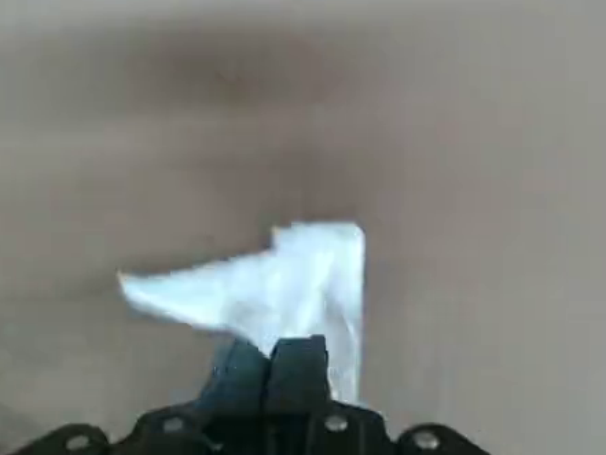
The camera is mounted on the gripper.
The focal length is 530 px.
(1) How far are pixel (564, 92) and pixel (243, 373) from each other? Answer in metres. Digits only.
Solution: 0.160
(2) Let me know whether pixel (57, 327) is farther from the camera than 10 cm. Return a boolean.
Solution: True
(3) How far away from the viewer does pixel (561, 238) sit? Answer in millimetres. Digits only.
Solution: 229
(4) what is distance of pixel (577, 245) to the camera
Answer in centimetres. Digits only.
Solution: 23.1
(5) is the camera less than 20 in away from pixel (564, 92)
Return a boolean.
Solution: True
